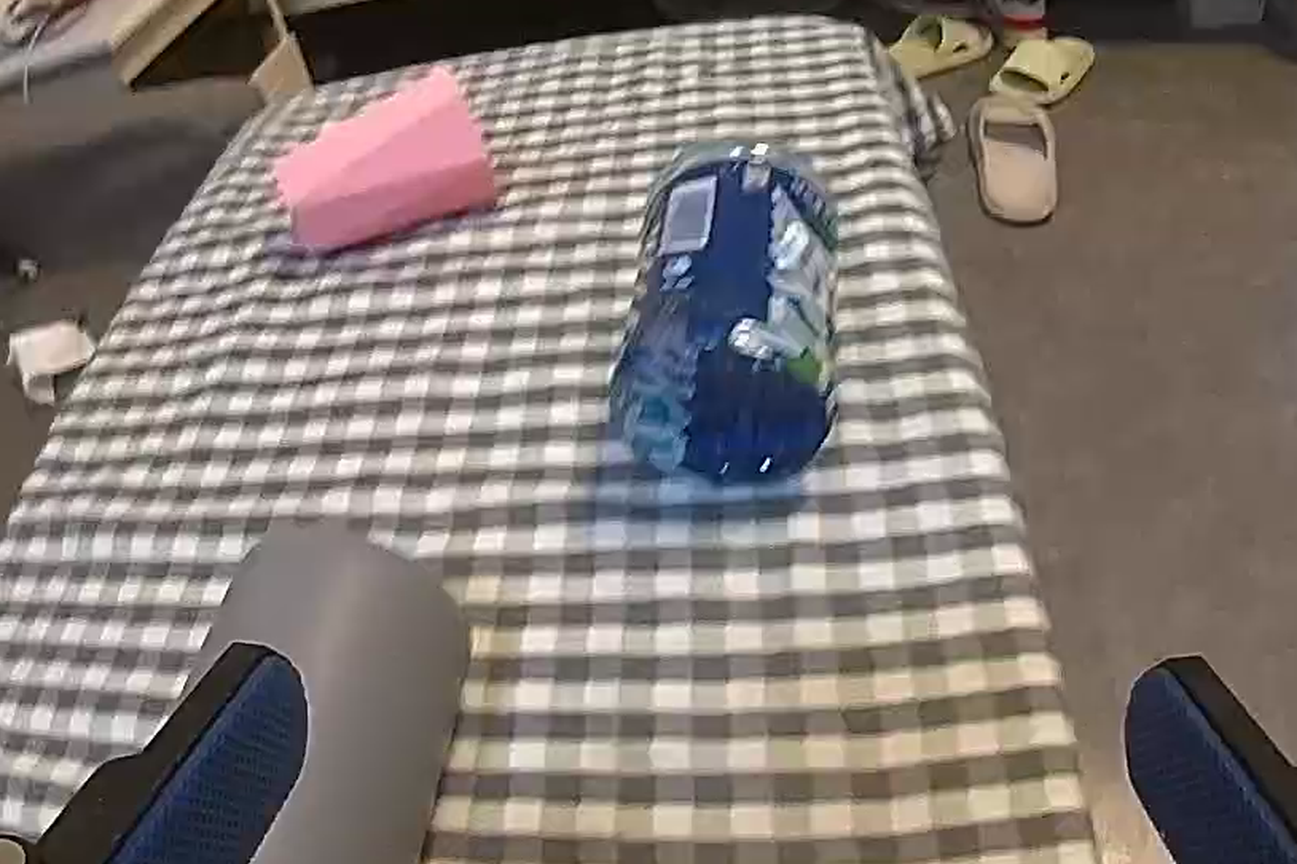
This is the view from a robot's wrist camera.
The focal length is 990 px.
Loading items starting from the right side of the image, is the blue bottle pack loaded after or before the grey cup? before
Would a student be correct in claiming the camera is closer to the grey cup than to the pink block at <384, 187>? yes
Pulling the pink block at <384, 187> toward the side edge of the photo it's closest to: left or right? left
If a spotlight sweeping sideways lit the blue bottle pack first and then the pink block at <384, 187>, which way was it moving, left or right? left
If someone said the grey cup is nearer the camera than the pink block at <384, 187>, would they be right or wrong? right
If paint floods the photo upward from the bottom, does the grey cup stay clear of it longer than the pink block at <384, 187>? no
